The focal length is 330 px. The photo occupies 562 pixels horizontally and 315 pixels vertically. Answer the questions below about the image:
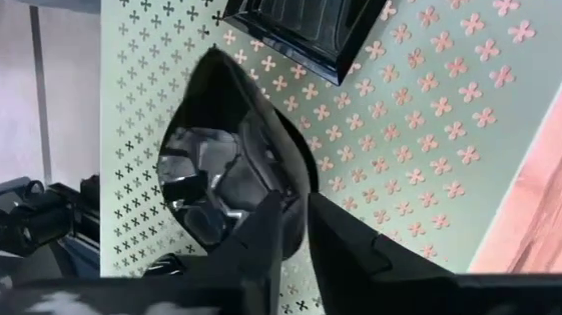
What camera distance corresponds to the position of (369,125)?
14.9 centimetres

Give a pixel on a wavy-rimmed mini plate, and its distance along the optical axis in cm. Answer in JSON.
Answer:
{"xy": [215, 167], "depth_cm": 14.9}

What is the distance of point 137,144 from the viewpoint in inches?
8.24

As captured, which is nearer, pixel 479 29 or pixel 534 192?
pixel 479 29

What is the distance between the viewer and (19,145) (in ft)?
6.68

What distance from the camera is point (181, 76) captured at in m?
0.18

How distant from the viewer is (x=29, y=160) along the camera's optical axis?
80.03 inches

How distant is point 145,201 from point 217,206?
91mm

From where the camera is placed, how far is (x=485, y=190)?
0.14 m

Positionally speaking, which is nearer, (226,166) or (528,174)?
(226,166)

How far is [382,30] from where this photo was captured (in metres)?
0.14

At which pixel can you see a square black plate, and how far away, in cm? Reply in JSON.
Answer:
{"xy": [302, 12], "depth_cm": 13.8}

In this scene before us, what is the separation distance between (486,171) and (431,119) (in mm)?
30

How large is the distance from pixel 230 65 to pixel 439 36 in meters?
0.09

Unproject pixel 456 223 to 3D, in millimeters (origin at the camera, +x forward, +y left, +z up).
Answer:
(144, -76, -29)

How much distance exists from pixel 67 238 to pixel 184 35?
48.6 centimetres

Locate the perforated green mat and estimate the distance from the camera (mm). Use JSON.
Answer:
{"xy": [433, 127], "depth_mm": 138}

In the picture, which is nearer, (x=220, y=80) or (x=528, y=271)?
(x=220, y=80)

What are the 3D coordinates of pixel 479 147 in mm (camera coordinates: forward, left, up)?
(133, -80, 4)

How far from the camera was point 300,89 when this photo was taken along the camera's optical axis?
0.519 feet
